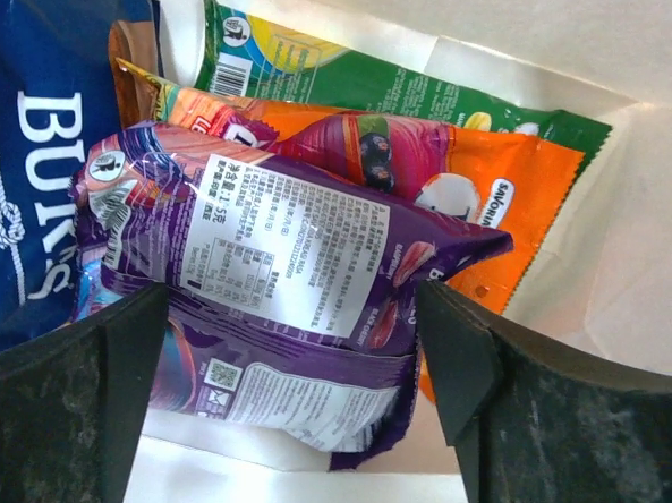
Query: If the gripper pushed the dark blue packet at 31,88 sideways away from itself, which way would the dark blue packet at 31,88 slide, left or right, from the camera's view?
Result: left
Query: Moving a pointer leftward across the image, is the dark blue packet at 31,88 reached after the green packet at 325,75?
Result: yes
